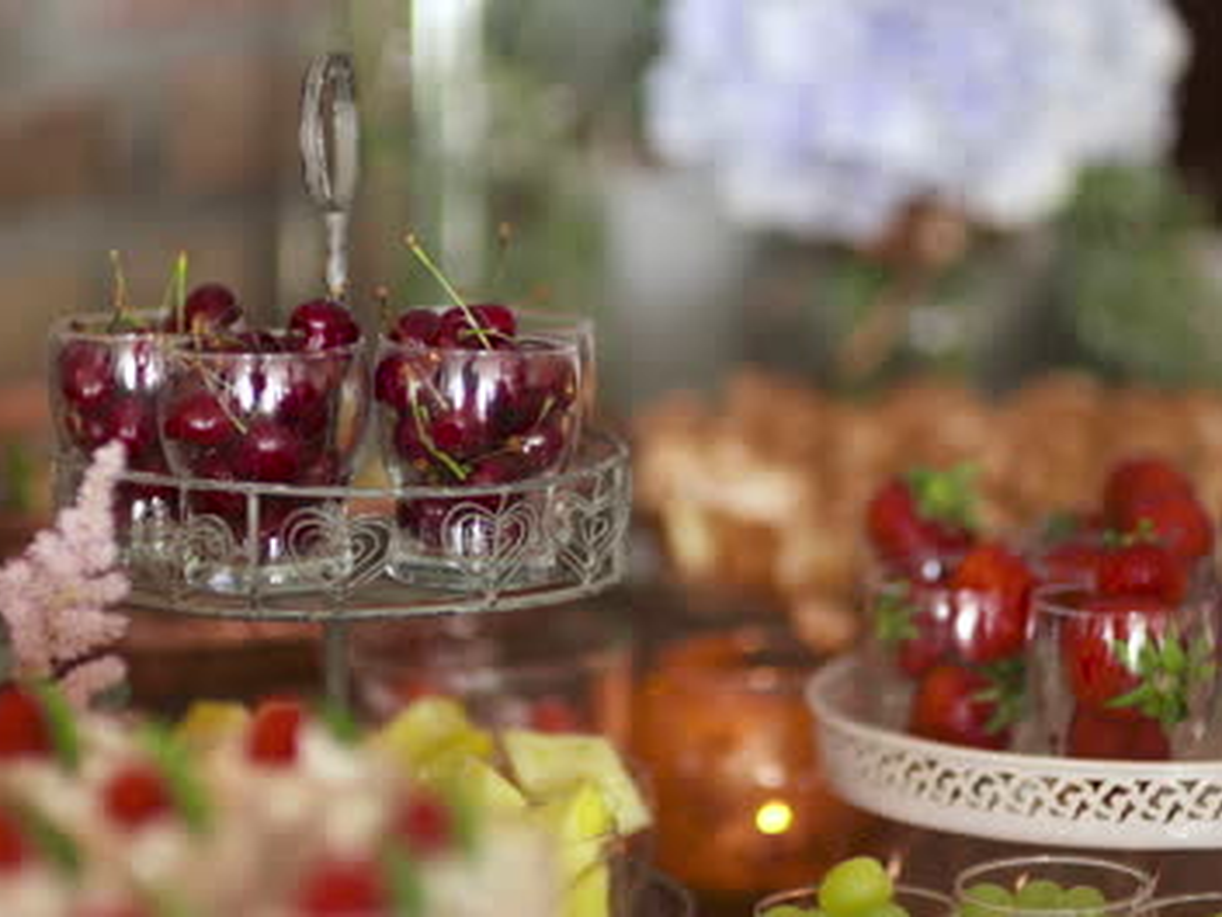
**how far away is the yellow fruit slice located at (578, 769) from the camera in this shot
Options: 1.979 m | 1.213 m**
1.213 m

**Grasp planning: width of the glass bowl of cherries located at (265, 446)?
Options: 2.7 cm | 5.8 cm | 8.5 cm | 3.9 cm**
5.8 cm

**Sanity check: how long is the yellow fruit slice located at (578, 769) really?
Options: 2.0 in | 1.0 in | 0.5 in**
2.0 in

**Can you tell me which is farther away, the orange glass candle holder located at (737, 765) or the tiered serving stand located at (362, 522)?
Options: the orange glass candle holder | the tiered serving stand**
the orange glass candle holder

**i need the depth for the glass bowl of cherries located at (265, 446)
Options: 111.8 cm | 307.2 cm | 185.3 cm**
111.8 cm

